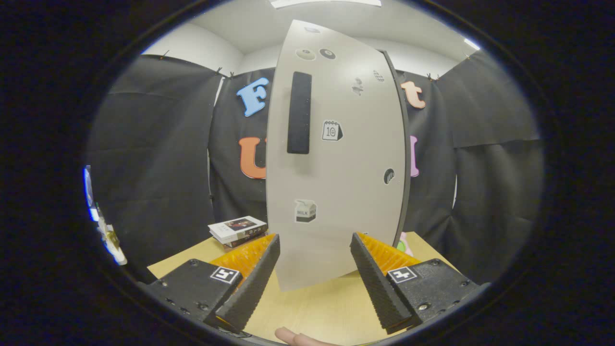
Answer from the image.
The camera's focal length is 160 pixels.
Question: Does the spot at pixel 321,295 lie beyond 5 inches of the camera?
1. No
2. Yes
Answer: 2.

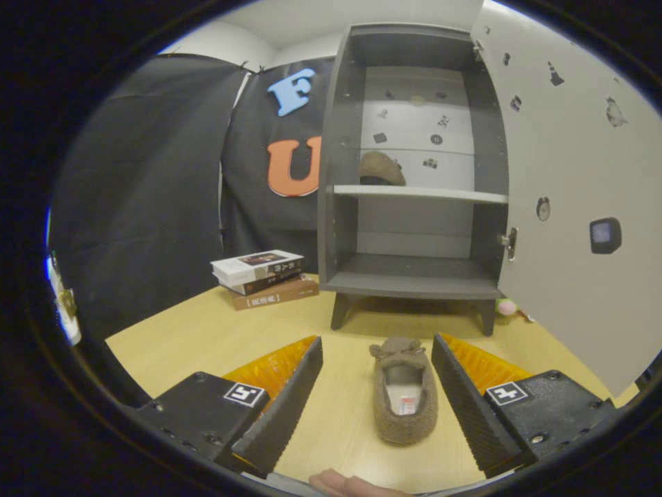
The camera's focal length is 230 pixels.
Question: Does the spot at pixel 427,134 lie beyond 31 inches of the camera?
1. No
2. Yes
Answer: 1.

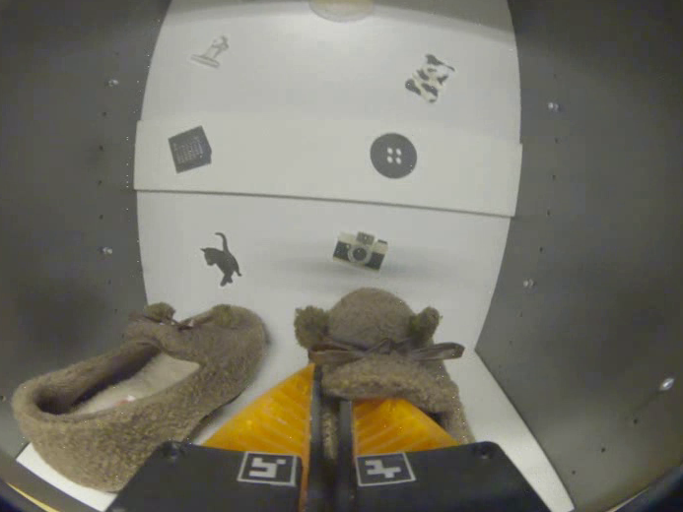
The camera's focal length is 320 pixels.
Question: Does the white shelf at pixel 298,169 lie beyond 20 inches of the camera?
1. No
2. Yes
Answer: 1.

